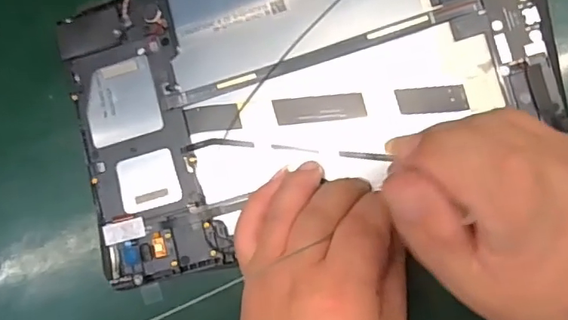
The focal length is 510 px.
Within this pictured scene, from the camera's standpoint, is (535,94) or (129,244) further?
(129,244)

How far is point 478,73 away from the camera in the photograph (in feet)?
0.78

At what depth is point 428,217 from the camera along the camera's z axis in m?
0.16

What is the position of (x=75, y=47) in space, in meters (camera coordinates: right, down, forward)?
(-0.112, -0.061, 0.281)

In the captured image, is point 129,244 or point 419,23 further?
point 129,244

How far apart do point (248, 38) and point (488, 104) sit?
0.409ft

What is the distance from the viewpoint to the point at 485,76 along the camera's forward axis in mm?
236

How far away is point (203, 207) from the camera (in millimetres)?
269

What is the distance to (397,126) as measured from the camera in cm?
24.7

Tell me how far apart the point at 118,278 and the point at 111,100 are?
0.310ft

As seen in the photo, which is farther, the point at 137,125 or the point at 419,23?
the point at 137,125

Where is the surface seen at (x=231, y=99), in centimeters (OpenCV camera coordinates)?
(-2.7, -3.2, 26.7)

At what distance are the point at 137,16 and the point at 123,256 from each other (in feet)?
0.42

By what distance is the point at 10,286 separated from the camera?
0.33 meters

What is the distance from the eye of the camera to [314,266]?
214mm

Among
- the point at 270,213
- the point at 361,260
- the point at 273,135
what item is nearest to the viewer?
the point at 361,260

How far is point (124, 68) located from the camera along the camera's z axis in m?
0.28

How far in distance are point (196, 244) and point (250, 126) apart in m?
0.07

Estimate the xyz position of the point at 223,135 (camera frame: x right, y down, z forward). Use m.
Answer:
(-0.031, -0.013, 0.268)

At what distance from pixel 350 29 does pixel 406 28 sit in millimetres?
28

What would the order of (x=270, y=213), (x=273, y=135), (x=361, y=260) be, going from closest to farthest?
1. (x=361, y=260)
2. (x=270, y=213)
3. (x=273, y=135)

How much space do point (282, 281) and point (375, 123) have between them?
0.09m

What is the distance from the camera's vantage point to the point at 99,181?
284mm
